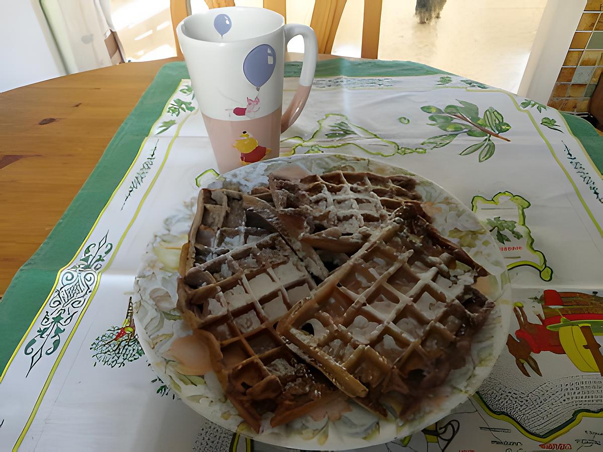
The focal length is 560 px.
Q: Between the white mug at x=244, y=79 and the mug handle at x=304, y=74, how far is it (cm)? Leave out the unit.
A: 8.4
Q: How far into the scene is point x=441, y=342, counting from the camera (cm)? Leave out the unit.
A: 35.0
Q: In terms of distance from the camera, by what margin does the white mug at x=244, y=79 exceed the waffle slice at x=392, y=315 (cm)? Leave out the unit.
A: 7.1
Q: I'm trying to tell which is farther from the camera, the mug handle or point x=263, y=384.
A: mug handle
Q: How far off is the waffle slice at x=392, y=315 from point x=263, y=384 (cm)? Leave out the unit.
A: 9.4
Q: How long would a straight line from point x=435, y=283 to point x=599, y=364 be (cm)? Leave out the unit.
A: 12.6
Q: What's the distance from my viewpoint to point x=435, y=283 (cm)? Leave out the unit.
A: 37.5
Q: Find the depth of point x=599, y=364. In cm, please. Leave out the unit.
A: 38.2
